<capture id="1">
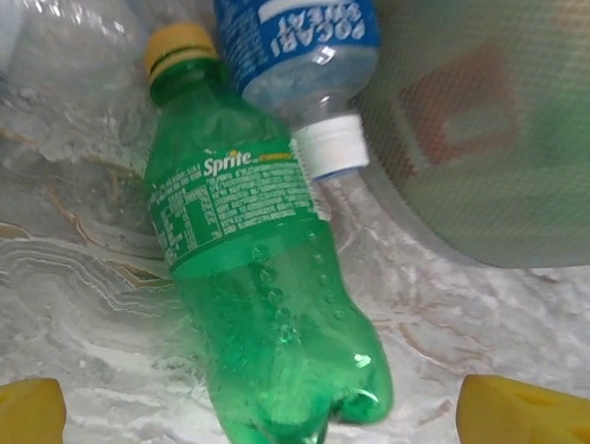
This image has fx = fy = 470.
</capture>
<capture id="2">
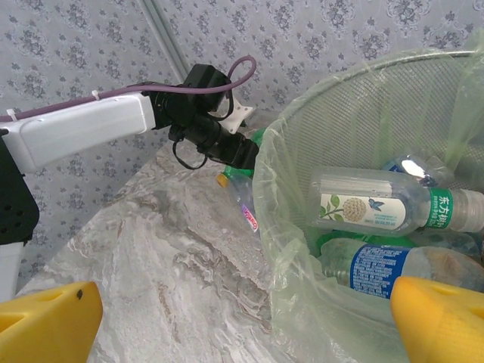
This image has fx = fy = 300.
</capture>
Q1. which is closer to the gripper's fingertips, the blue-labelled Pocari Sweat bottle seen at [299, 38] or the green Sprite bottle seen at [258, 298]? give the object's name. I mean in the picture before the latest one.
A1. green Sprite bottle

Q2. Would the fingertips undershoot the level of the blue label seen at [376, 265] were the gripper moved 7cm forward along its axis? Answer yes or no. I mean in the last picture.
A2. yes

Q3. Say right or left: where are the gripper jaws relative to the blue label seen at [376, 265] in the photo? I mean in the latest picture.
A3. left

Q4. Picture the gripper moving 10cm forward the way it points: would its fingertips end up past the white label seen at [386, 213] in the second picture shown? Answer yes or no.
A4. no

